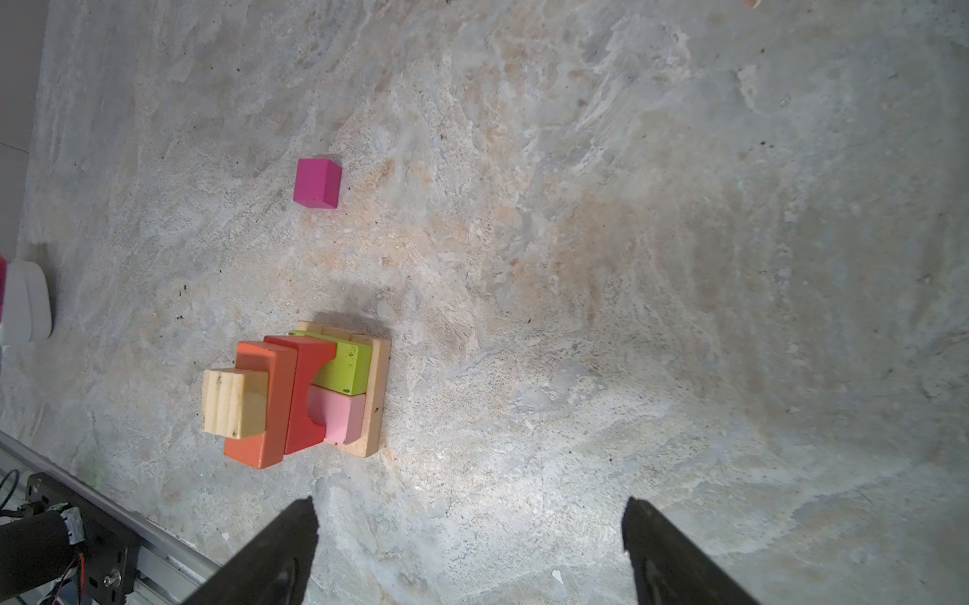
Prompt: Would shoving the pink brick at pixel (x=334, y=408) leftward bring it closer to the middle of the picture?
Response: No

Prompt: Seen from the camera, would moving leftward make the gripper's sideways miss of the magenta cube at pixel (x=318, y=173) worse?
Response: No

Prompt: Measuring x from the photo's centre, increasing to the right, is the magenta cube at pixel (x=318, y=173)'s horizontal error positive or negative?
Response: Negative

